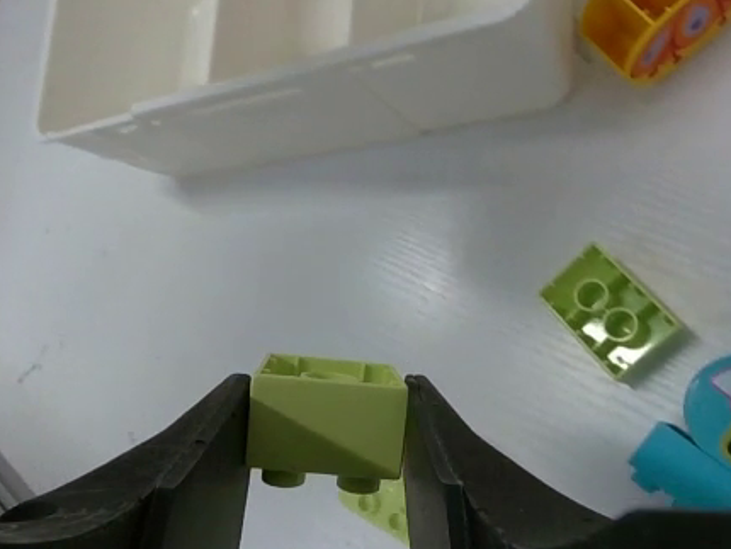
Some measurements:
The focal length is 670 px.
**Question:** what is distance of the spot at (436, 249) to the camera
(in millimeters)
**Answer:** 328 mm.

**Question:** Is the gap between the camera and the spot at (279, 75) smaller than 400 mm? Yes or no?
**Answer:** Yes.

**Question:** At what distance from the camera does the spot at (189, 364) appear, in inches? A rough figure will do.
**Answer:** 16 in.

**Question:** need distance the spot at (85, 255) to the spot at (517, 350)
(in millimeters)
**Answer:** 323 mm.

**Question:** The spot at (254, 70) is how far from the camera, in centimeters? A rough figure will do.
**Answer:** 37 cm.

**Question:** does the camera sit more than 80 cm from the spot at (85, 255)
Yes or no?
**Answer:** No.

